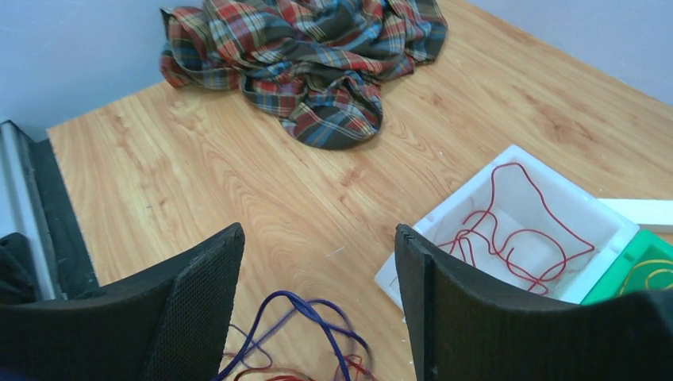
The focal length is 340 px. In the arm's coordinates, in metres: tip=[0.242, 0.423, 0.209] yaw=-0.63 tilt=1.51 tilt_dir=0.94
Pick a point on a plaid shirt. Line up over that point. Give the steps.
Plaid shirt: at (307, 53)
Going straight down, the gripper lands at: (330, 340)
Error right in the picture ≈ -0.030 m
Error up in the picture ≈ 0.318 m
Picture right, in the arm's axes = (cos(yaw), sin(yaw)) = (cos(-0.63), sin(-0.63)) = (0.808, -0.589)
Picture up, in the arm's axes = (-sin(yaw), cos(yaw)) = (0.589, 0.808)
Move = error right × picture right + error up × picture up = -0.030 × (0.808, -0.589) + 0.318 × (0.589, 0.808) = (0.163, 0.275) m
New position = tip + move = (0.242, 0.423) + (0.163, 0.275) = (0.405, 0.698) m
Length of the move = √(0.163² + 0.275²) = 0.320 m
Lined up already (within 0.02 m)? 0.320 ≥ 0.02, so no
